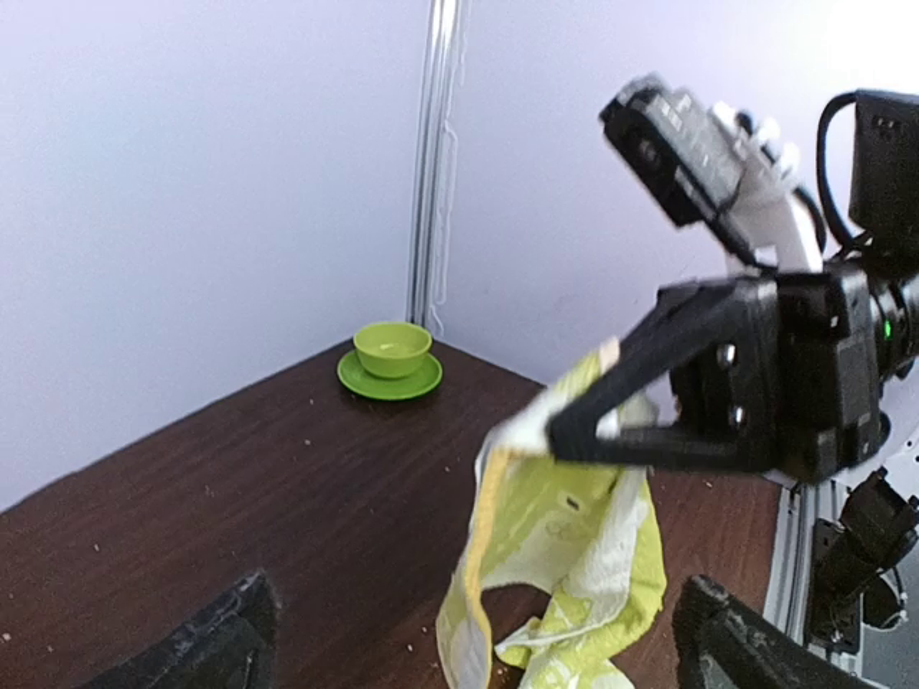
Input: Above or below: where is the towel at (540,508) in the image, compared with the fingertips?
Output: above
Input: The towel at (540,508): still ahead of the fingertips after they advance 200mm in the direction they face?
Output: no
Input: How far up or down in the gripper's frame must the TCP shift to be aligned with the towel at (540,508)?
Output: down: 57mm
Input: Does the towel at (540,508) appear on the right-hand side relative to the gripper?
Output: yes
